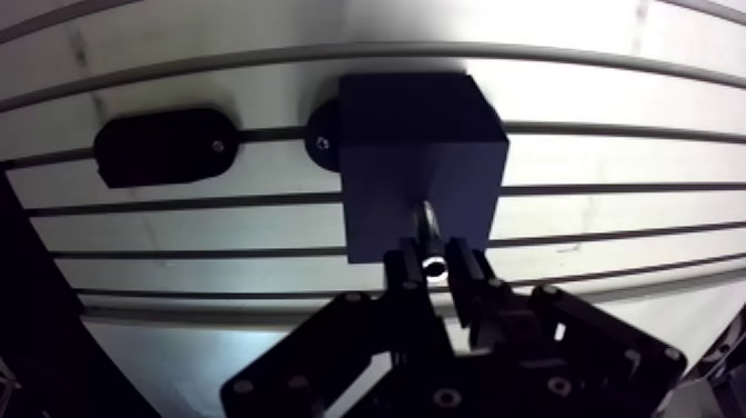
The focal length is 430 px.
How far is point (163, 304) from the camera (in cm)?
36.0
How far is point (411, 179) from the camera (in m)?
0.189
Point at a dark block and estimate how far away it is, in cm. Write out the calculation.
Pixel: (423, 143)
Endpoints: (341, 169), (503, 164)
Span in pixels = √((503 - 341)² + (169 - 164)²) = 162 px
Real span ≈ 7.3 cm
Depth = focal length × real span / span in pixels = 430 × 7.3 / 162 = 19.4 cm
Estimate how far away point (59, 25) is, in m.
0.196
